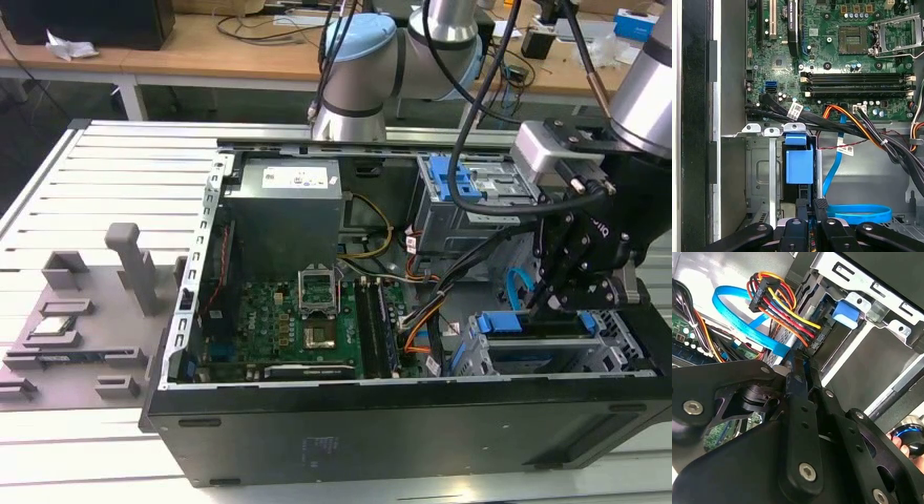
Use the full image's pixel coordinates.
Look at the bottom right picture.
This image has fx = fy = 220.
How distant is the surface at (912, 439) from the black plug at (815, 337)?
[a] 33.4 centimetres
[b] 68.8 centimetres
a
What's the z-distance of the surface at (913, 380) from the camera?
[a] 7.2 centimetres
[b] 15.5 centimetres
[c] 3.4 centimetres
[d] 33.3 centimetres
b
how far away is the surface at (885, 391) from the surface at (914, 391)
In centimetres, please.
1.9 centimetres
